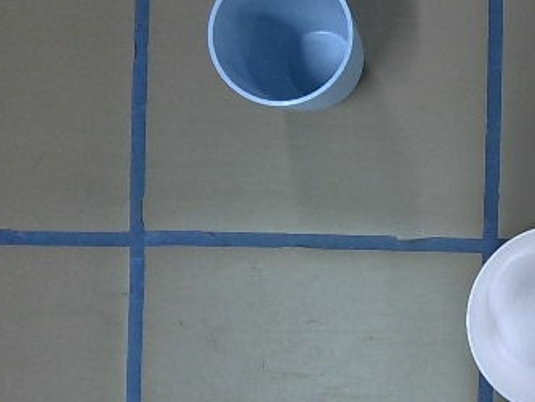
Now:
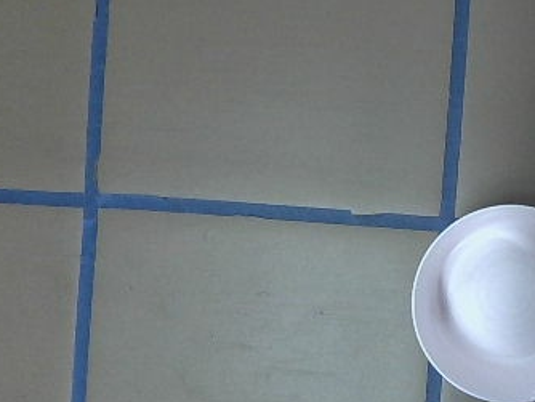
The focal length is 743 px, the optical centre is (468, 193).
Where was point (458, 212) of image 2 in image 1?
[501, 233]
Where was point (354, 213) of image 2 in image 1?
[400, 239]
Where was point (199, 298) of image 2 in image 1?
[250, 330]
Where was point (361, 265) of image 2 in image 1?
[408, 289]
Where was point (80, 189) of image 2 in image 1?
[126, 229]
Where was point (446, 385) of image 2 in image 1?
out of view
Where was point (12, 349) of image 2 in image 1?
[63, 391]
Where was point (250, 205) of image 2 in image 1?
[297, 236]
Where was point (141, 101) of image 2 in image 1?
[185, 139]
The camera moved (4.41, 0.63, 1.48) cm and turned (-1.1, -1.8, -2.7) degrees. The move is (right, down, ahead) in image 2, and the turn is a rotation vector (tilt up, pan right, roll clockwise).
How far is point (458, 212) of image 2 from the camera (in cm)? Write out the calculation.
Match in image 1: (501, 233)
Lens distortion: small
With the camera's turn undone = (501, 233) rotated by (1.1, 1.8, 2.7) degrees = (523, 221)
Parallax in x = 523 − 458 = 65 px
Pixels from centre = 523 − 468 = 55 px
Depth = (focal length × move right − pixels from centre × move ahead) ÷ parallax = (743 × 4.41 − 55 × 1.48) ÷ 65 = (3276.63 − 81.4) ÷ 65 = 3195.23 ÷ 65 = 49.2 cm
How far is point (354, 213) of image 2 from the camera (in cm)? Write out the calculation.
Match in image 1: (400, 239)
Lens distortion: small
With the camera's turn undone = (400, 239) rotated by (1.1, 1.8, 2.7) degrees = (422, 222)
Parallax in x = 422 − 354 = 68 px
Pixels from centre = 422 − 468 = -46 px
Depth = (focal length × move right − pixels from centre × move ahead) ÷ parallax = (743 × 4.41 − (-46) × 1.48) ÷ 68 = (3276.63 − (-68.08)) ÷ 68 = 3344.71 ÷ 68 = 49.2 cm
